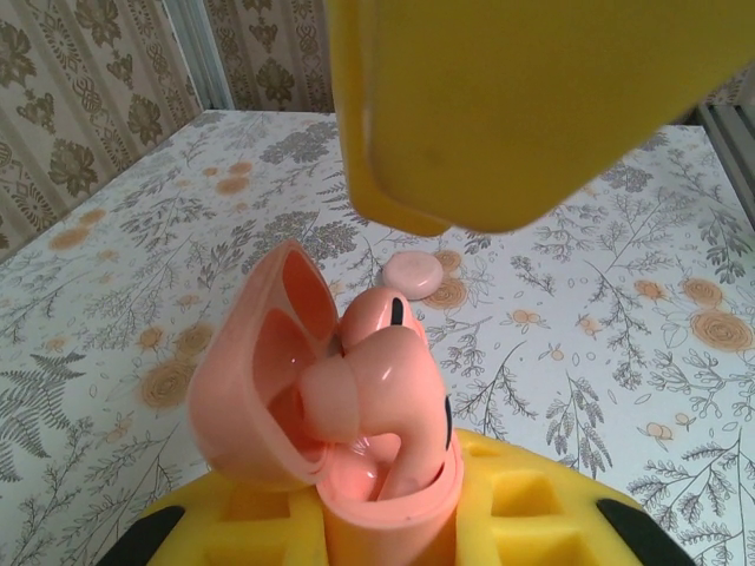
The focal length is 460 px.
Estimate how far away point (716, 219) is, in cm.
41.7
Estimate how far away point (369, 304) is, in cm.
9.1
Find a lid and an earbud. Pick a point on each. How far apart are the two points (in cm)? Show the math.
Lid: at (278, 329), depth ≈ 7.0 cm
Earbud: at (379, 389), depth ≈ 6.0 cm
Offset across the image ≈ 1.7 cm
Depth offset = 7.0 - 6.0 = 1.0 cm
Distance = sqrt(offset across the image^2 + depth offset^2) = sqrt(1.7^2 + 1.0^2) = 2.0 cm
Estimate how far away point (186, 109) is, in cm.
74.6
